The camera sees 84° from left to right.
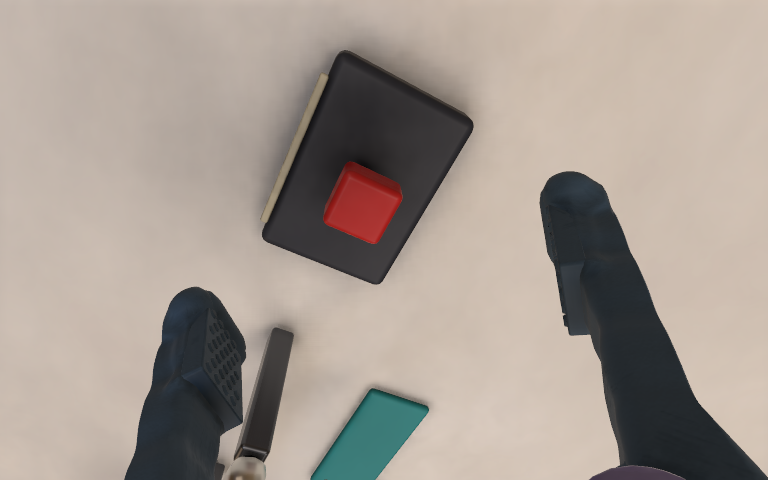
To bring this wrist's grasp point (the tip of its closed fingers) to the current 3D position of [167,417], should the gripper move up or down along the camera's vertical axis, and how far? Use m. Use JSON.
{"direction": "down", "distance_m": 0.030}

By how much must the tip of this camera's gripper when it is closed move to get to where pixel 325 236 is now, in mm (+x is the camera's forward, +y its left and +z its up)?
(144, 37, 11)

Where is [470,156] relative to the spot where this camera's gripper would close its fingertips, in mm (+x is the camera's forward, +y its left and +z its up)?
(143, -58, 64)

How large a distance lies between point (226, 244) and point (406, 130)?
0.151 m

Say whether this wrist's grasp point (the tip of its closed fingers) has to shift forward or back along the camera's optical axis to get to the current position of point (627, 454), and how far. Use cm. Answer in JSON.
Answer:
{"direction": "back", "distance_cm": 7.6}

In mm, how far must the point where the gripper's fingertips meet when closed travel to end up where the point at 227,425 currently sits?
61

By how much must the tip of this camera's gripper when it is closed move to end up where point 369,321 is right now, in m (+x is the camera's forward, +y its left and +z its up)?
(0.204, 0.010, -0.056)

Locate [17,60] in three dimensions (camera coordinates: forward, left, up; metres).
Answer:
(0.240, 0.206, 0.101)

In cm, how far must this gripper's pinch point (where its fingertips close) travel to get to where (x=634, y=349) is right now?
7.8

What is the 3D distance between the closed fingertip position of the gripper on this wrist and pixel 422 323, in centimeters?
21.8

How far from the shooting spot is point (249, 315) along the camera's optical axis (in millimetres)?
331

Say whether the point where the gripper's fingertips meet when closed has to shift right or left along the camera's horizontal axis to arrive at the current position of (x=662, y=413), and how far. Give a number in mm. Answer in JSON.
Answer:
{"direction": "right", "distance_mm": 40}

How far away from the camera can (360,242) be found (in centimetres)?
28.3

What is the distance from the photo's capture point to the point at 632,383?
0.066 metres

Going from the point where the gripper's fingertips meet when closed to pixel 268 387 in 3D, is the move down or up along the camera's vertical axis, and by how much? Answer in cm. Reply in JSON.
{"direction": "down", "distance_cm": 8.9}

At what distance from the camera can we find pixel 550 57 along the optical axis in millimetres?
252

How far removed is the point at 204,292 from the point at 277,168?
16.1 cm

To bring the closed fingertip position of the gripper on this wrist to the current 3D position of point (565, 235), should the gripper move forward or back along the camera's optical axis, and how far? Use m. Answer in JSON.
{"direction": "back", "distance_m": 0.035}

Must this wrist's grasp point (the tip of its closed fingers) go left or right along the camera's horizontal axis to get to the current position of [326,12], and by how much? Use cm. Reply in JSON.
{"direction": "left", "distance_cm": 3.1}

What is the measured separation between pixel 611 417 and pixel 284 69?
9.40 inches
